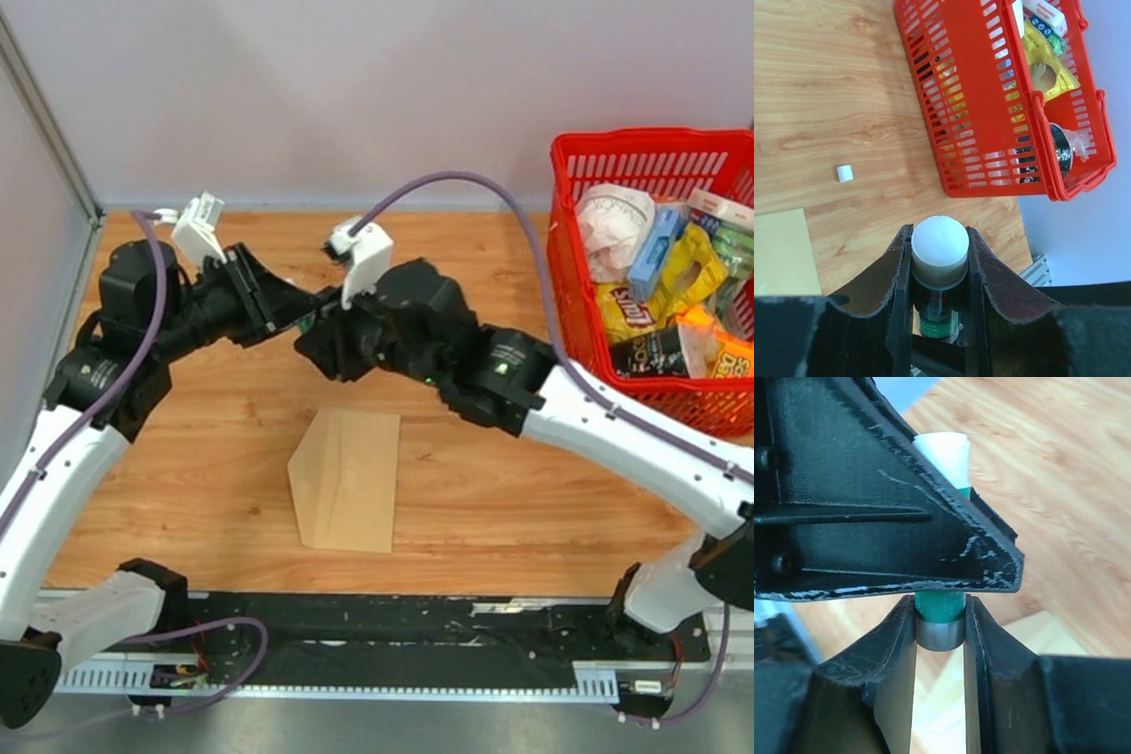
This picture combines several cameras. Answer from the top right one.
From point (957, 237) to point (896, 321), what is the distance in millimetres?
33

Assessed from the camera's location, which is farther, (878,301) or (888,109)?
(888,109)

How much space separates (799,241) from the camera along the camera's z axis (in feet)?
1.42

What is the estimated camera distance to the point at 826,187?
0.47 metres

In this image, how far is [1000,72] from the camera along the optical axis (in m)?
0.50

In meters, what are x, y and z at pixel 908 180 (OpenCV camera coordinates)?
(-0.058, -0.014, 0.591)

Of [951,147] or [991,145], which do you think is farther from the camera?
[951,147]

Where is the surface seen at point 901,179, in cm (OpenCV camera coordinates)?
(-6.9, -1.5, 57.9)

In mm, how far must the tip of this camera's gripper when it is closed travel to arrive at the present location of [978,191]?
444

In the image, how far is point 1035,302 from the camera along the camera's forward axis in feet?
0.24

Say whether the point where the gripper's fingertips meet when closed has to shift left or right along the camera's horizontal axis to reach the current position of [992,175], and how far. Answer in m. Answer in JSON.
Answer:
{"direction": "right", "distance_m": 0.083}

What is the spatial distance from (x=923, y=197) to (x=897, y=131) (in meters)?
0.12

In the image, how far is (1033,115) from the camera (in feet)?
1.56

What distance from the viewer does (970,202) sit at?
71.4cm

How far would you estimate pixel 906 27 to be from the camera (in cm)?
61.5

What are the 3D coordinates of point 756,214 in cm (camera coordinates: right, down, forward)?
(-22.0, 3.0, 40.0)

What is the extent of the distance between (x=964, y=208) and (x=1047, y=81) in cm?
28.6

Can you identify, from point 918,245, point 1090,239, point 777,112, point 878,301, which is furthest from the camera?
point 1090,239

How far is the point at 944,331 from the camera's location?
133mm

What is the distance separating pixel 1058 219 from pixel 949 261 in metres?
0.83

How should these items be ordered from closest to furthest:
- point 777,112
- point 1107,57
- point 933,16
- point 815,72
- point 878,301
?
point 878,301 → point 777,112 → point 815,72 → point 933,16 → point 1107,57

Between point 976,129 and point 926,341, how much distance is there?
45.1 centimetres

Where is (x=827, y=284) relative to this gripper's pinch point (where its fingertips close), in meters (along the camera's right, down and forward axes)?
(-0.152, 0.109, 0.300)

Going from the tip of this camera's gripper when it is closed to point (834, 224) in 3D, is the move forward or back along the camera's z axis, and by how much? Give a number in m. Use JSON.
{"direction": "forward", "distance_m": 0.323}

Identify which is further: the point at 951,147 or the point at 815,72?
the point at 951,147

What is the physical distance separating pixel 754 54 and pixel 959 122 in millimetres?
312

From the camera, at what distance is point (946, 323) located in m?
0.13
